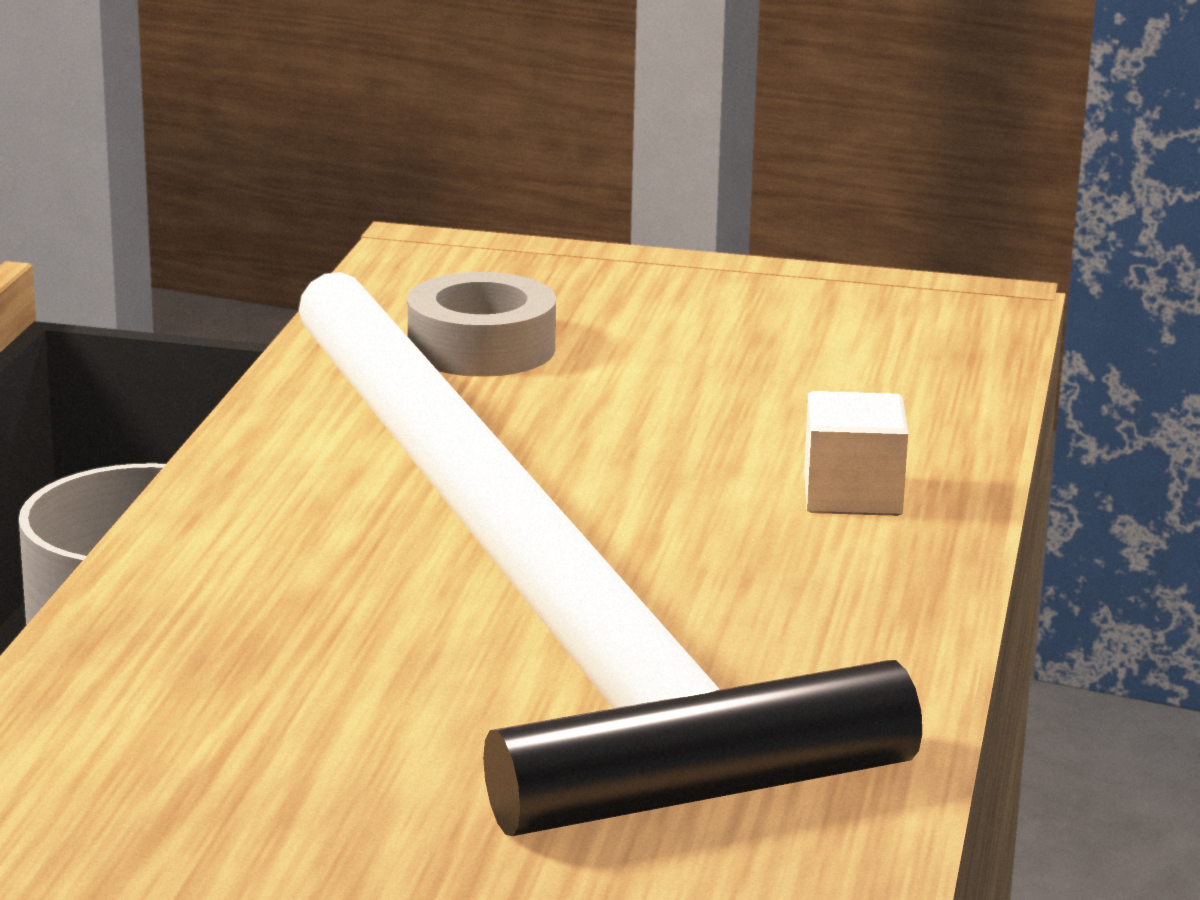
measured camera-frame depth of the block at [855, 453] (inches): 35
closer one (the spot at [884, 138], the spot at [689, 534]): spot at [689, 534]
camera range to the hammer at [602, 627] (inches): 30
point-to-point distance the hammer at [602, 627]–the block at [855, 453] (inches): 6
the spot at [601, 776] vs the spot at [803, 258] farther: spot at [803, 258]
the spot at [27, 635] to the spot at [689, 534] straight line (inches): 8
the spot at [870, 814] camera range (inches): 29
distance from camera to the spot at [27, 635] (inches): 32
